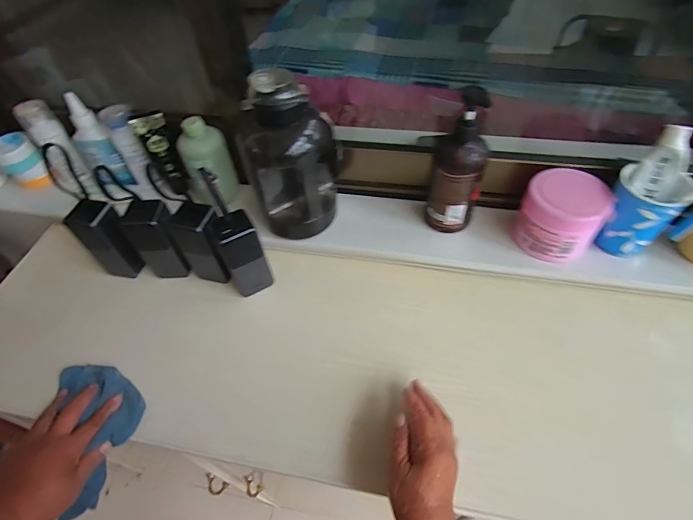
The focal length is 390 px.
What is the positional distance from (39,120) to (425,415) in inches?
29.50

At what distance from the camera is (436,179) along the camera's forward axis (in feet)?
1.79

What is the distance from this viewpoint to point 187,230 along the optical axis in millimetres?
522

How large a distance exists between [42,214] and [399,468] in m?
0.82

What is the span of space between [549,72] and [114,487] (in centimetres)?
208.5

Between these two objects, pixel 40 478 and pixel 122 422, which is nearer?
pixel 40 478

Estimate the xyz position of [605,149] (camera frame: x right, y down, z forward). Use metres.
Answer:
(0.416, -0.178, 0.628)

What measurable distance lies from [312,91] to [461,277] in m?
1.23

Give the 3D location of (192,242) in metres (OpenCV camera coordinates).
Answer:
(-0.213, -0.024, 0.541)

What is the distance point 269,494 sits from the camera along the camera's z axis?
3.574 feet

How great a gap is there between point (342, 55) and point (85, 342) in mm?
1436

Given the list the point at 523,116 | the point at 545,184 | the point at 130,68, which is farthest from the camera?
the point at 523,116

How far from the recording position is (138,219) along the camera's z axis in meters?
0.53

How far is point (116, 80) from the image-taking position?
742 mm

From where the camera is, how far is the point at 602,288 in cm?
55.2

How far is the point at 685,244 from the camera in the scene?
523 millimetres

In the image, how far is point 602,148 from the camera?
0.63 m

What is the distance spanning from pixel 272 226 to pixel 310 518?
0.88 meters

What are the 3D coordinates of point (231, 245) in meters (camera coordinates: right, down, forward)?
(-0.147, -0.019, 0.501)

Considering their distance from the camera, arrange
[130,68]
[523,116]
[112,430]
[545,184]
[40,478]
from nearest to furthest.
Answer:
[40,478] → [112,430] → [545,184] → [130,68] → [523,116]

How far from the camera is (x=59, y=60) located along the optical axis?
2.664 feet

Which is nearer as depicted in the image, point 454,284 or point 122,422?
point 122,422

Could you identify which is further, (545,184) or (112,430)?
(545,184)
